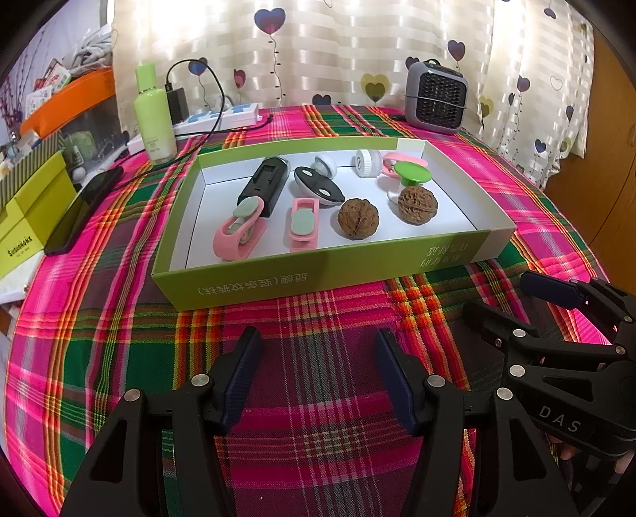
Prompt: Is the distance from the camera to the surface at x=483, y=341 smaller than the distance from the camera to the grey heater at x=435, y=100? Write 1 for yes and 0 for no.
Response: 1

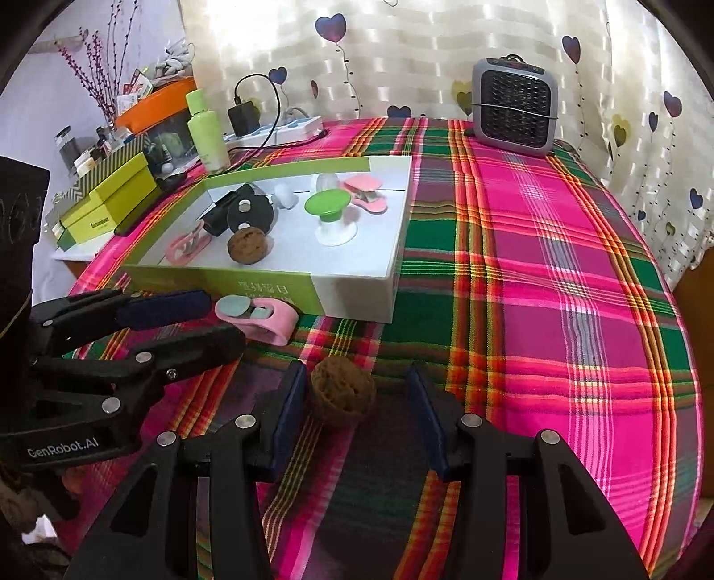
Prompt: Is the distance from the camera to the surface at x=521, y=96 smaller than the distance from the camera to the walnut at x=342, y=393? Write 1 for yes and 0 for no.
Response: 0

